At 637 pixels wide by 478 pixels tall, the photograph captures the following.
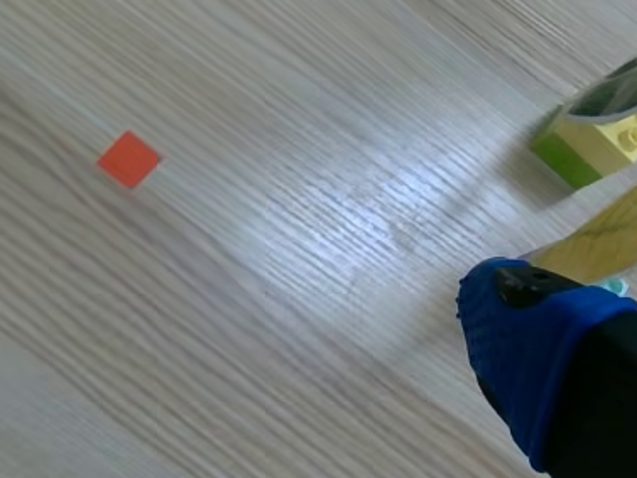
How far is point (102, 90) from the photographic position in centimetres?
28.6

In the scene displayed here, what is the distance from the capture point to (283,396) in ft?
0.91

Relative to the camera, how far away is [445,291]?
0.31 metres

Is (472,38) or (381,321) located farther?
(472,38)

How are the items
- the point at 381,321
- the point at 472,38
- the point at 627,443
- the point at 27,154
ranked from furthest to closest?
the point at 472,38
the point at 381,321
the point at 27,154
the point at 627,443

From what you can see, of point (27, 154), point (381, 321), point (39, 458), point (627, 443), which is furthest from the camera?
point (381, 321)

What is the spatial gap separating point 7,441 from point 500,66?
0.29 metres

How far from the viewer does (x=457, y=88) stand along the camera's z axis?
0.34m

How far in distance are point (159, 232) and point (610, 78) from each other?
8.08 inches

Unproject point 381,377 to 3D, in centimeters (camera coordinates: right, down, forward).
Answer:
(2.7, 6.2, 29.4)

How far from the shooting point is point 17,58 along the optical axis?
0.28 meters

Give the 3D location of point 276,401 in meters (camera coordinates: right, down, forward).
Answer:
(-0.018, 0.069, 0.277)

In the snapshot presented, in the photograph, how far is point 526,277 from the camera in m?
0.10

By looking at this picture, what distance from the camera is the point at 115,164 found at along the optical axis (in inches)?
11.00

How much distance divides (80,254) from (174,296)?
0.139ft

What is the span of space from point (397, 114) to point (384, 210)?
5.1 cm

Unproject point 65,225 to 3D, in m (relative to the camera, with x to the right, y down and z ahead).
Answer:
(-0.105, -0.006, 0.267)

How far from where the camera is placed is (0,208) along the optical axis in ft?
0.85

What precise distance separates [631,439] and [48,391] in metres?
0.22

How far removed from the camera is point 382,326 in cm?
30.0

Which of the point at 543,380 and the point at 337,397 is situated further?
the point at 337,397

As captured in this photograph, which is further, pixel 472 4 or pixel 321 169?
pixel 472 4

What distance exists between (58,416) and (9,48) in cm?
15.7
